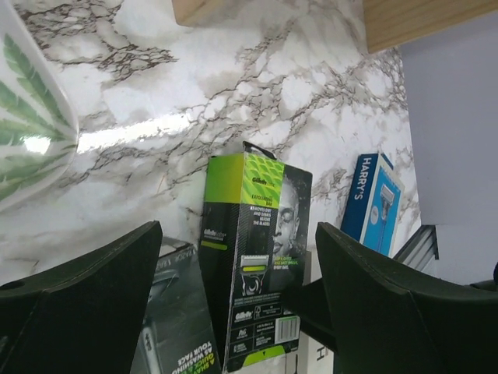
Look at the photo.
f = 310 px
[request] Measuring the blue razor pack at (x=376, y=194)'s sideways offset from the gripper along the camera's right-to-left axis, is it negative or positive?
[reply] Negative
[request] To push the blue razor pack at (x=376, y=194) out of the shot without it ever being centred, should the camera turn right or left?
[reply] Left
